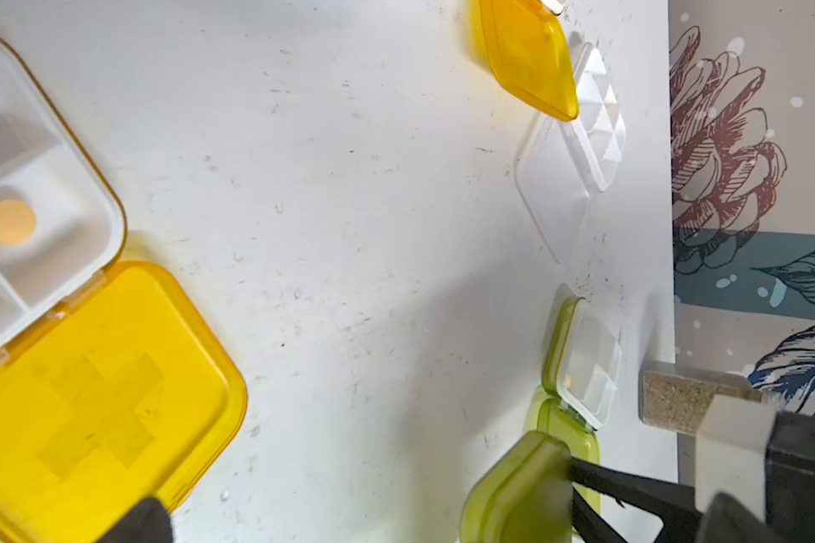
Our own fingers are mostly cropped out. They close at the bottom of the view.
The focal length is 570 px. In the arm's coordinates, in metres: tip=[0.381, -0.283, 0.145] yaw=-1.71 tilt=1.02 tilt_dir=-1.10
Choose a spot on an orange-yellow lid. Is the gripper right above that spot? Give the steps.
Orange-yellow lid: pixel (106, 417)
Going straight down, the gripper lands at: (97, 391)
Error right in the image ≈ 0.003 m
Error up in the image ≈ -0.008 m
Image right, in the arm's axes = (cos(yaw), sin(yaw)) = (cos(-1.71), sin(-1.71)) = (-0.139, -0.990)
Image up, in the arm's axes = (-sin(yaw), cos(yaw)) = (0.990, -0.139)
Move = error right · image right + error up · image up = 0.003 · (-0.139, -0.990) + (-0.008) · (0.990, -0.139) = (-0.008, -0.002) m
Goal = tip + move = (0.381, -0.283) + (-0.008, -0.002) = (0.373, -0.285) m
Length of the move = √((-0.008)² + (-0.002)²) = 0.008 m
Lined up (within 0.02 m)? 0.008 < 0.02, so yes
